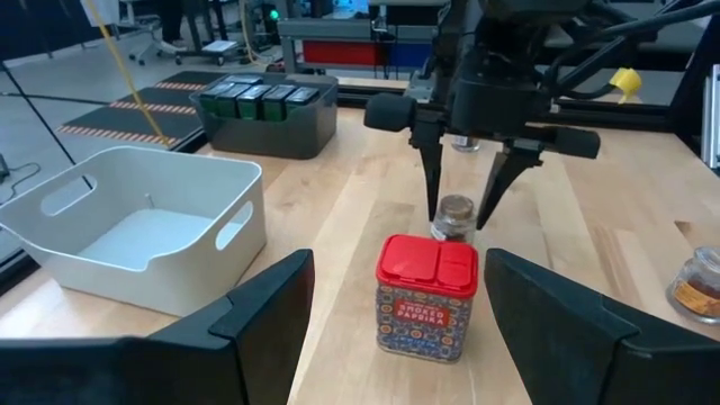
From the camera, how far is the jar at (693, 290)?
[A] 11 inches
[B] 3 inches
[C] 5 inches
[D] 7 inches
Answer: [A] 11 inches
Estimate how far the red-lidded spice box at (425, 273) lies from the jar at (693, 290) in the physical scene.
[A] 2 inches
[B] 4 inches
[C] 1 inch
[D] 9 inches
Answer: [D] 9 inches
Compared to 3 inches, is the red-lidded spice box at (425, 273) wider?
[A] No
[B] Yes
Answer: [A] No
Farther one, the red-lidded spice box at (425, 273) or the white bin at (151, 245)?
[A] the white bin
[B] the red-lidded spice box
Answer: [A] the white bin
